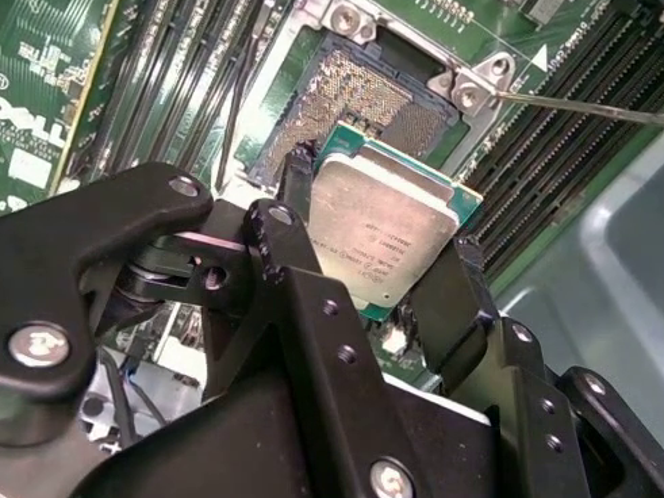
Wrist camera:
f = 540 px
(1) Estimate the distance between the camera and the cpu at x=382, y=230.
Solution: approximately 14.7 centimeters
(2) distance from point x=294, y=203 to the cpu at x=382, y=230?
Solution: approximately 3.2 centimeters
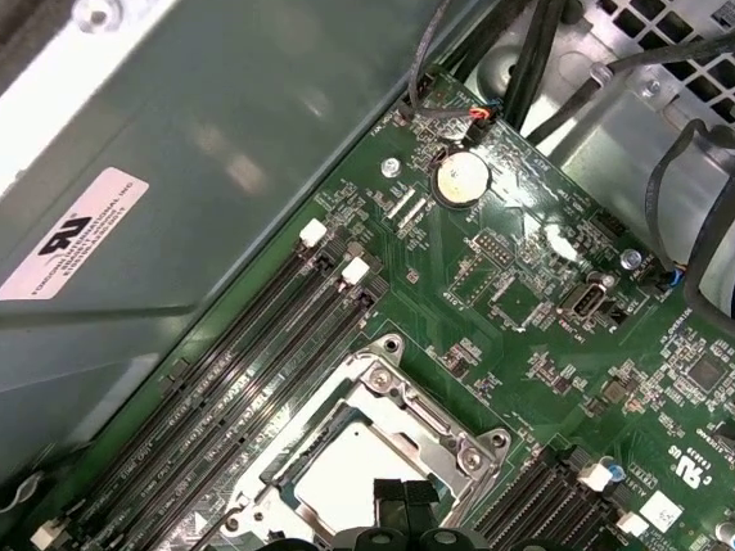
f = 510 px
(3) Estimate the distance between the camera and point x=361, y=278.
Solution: approximately 18.4 centimeters
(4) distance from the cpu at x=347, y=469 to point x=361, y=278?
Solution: approximately 7.2 centimeters
